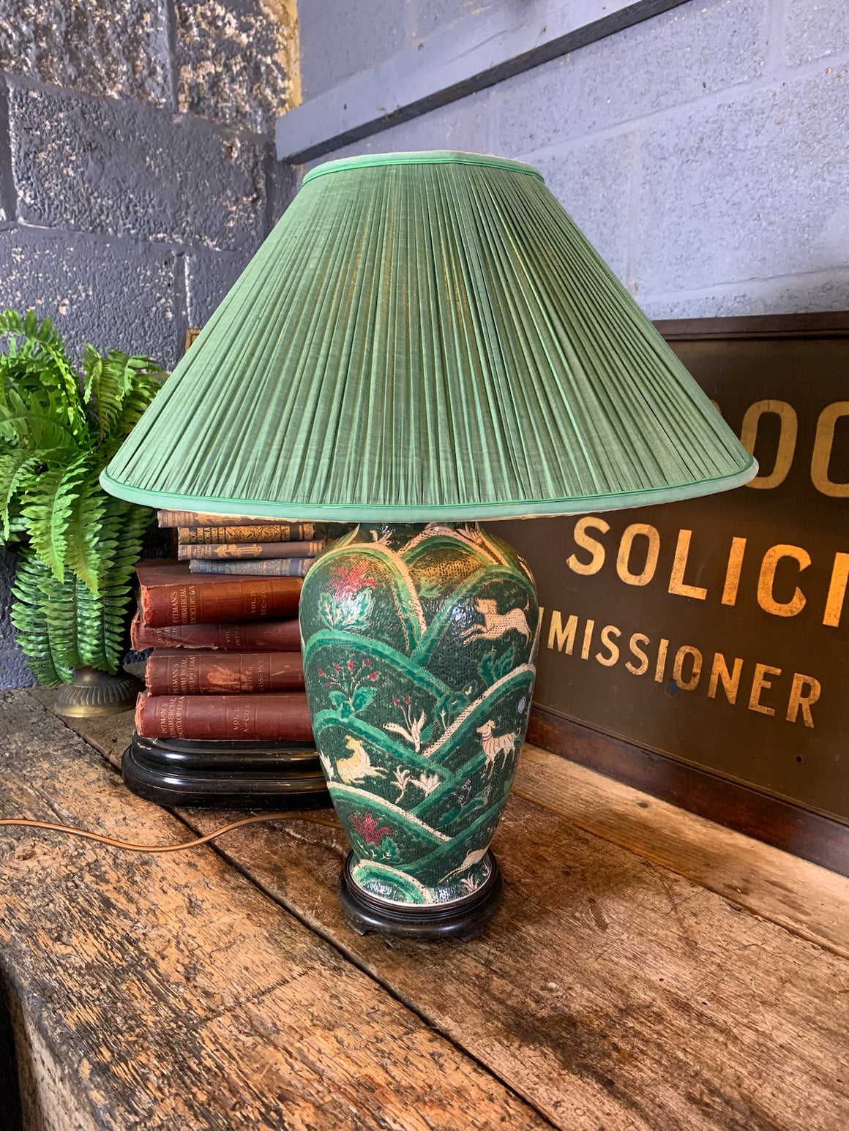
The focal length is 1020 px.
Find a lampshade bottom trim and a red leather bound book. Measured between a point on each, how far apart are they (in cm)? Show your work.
Lampshade bottom trim: at (426, 513), depth: about 65.8 cm
Red leather bound book: at (227, 716), depth: about 112.3 cm
Offset across the image: about 29.5 cm
Depth offset = 112.3 - 65.8 = 46.5 cm
Straight-line distance = sqrt(offset across the image^2 + depth offset^2) = sqrt(29.5^2 + 46.5^2) = 55.1 cm
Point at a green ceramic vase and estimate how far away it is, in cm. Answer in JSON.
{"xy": [419, 700], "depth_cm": 82.9}
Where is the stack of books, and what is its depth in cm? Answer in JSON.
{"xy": [225, 652], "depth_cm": 117.8}
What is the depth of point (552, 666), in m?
1.298
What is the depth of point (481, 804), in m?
0.884
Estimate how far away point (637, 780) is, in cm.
121.3
